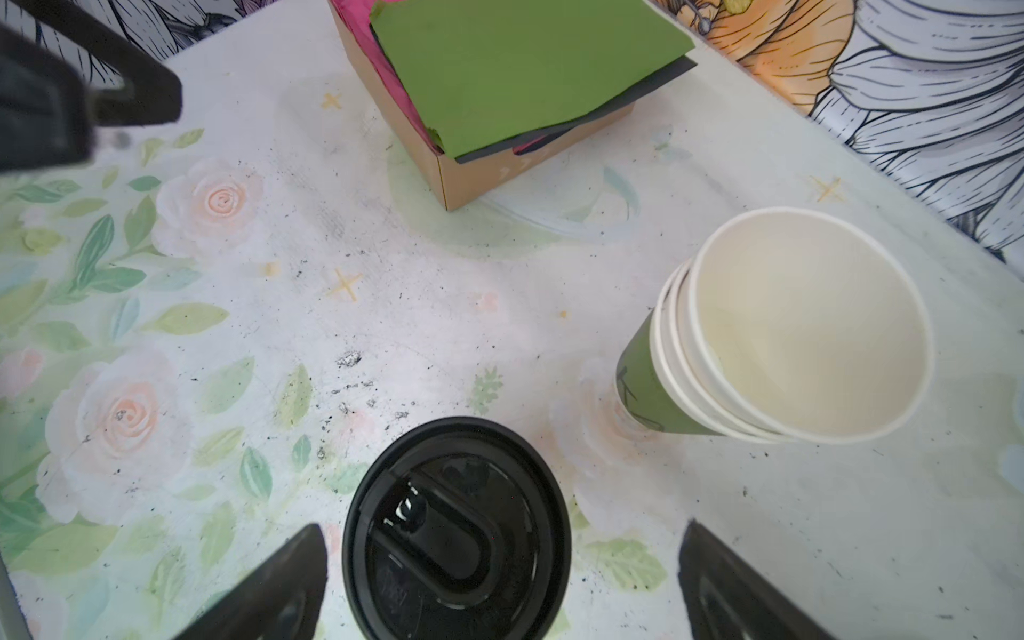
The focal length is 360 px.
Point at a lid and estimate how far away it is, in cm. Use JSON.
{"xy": [456, 556], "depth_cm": 12.6}
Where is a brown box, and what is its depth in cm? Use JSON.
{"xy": [460, 183], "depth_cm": 28.6}
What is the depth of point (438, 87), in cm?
29.1
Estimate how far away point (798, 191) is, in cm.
32.1
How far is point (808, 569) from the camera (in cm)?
23.6
